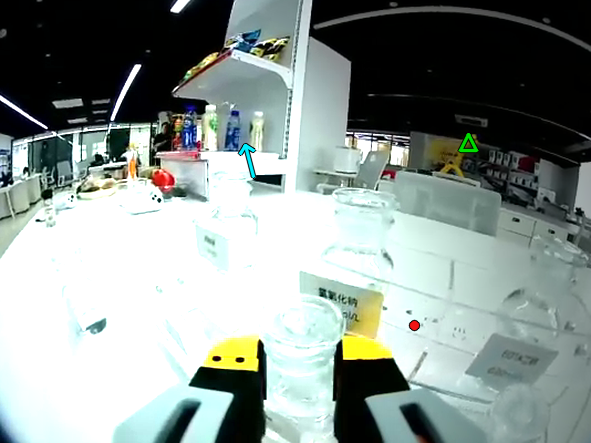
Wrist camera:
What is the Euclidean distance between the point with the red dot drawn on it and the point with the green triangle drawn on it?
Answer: Somewhere around 236.0 centimetres.
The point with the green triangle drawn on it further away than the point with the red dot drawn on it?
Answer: yep
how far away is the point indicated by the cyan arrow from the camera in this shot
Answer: Approximately 102.5 centimetres.
